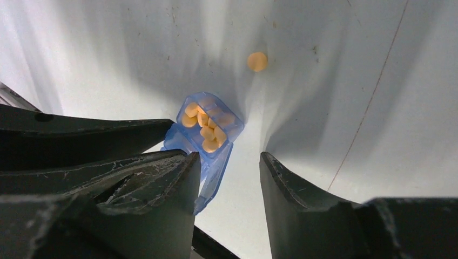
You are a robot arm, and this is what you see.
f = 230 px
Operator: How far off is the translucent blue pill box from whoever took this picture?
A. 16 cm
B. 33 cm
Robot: A. 16 cm
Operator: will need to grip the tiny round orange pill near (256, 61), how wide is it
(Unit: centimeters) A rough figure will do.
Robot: 1 cm.
